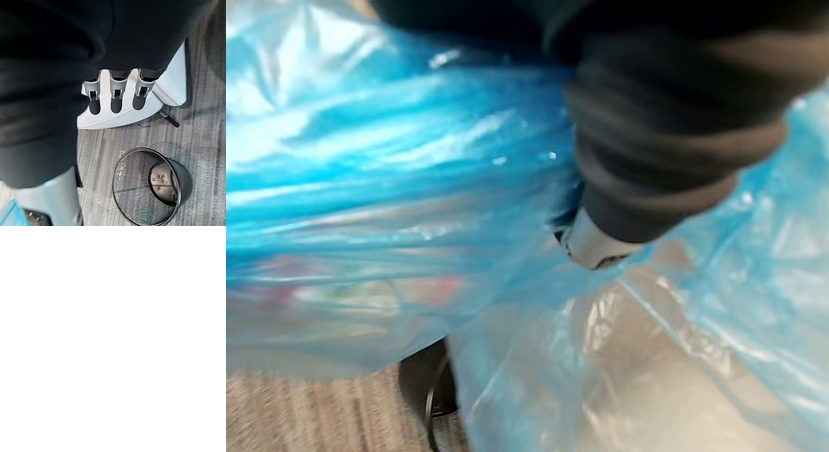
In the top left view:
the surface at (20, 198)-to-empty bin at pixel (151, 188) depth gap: 56 centimetres
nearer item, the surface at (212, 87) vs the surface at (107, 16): the surface at (107, 16)
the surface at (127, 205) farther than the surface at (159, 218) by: 10 centimetres
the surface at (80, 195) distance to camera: 92 centimetres
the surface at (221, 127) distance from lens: 54 centimetres
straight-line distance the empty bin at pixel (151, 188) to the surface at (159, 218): 12 centimetres
